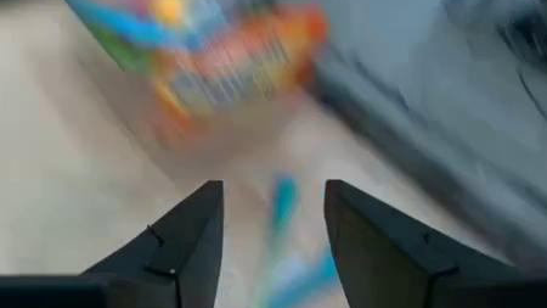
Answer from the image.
the blue utensil located at 272,259 axial distance ahead of gripper: 11.2 centimeters
Cam view up-or-down from the gripper axis for the blue utensil located at 272,259: Down
